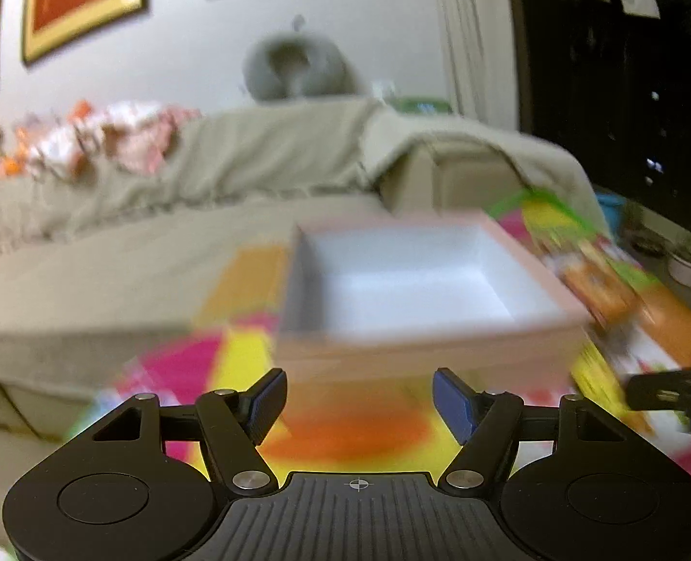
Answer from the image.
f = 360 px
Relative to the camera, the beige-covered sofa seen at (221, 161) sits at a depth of 0.996 meters.
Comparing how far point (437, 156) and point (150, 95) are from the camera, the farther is point (150, 95).
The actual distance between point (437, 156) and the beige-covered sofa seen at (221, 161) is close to 0.751 meters.
